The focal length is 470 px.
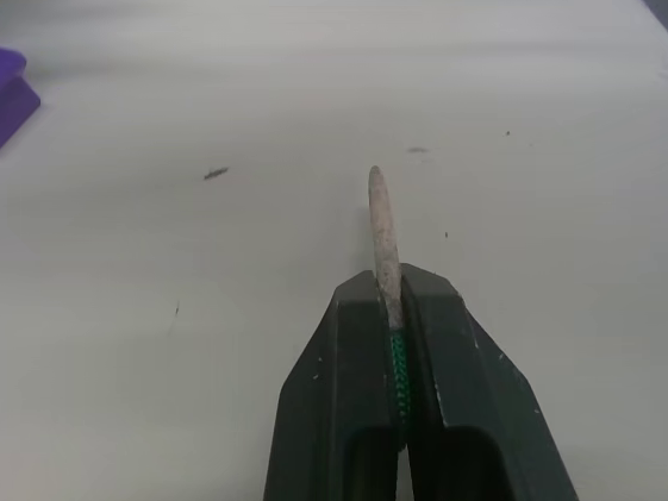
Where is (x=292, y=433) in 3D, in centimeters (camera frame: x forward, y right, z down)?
(6.2, -0.5, 2.4)

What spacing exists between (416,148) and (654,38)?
4.84 inches

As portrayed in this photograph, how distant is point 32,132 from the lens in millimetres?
171

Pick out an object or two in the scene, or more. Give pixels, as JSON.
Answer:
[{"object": "thin green lace", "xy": [395, 362]}]

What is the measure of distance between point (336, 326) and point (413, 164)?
8.0 cm

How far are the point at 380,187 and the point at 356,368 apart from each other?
0.200 feet

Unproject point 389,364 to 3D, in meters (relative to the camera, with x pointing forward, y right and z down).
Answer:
(0.065, 0.008, 0.016)

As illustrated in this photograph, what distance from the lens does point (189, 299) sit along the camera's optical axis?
4.49 inches

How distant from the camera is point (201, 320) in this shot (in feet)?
0.360

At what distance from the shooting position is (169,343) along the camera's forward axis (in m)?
0.107

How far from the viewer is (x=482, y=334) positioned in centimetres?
7.2

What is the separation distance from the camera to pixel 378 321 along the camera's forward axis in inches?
2.80

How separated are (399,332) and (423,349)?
0.011 m

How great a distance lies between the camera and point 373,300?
0.076m

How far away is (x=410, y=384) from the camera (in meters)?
0.070
